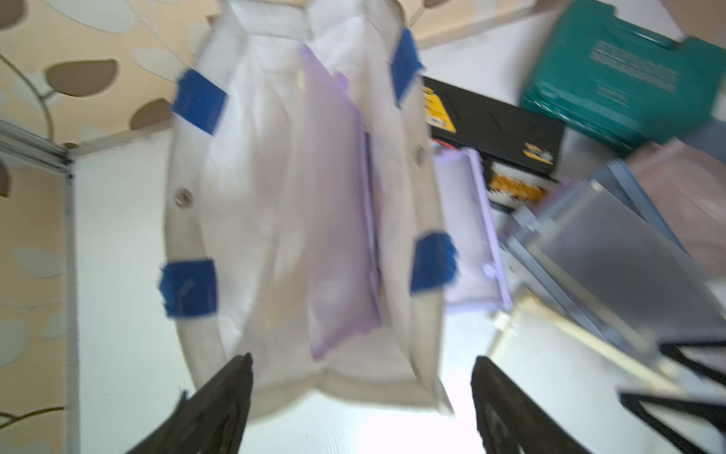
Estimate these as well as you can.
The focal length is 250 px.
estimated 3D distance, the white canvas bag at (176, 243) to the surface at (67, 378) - 46.1 centimetres.
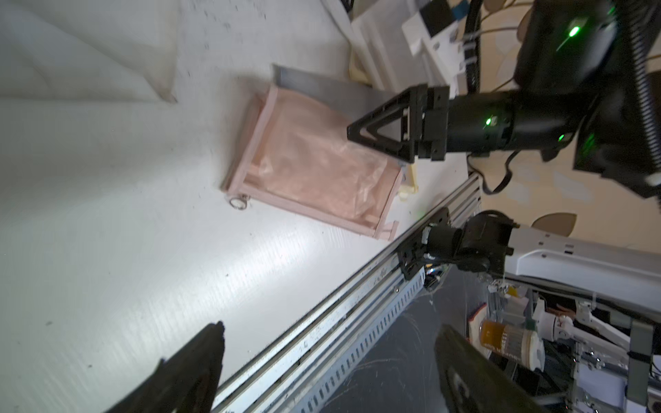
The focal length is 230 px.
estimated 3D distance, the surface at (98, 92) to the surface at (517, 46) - 72.9 centimetres.
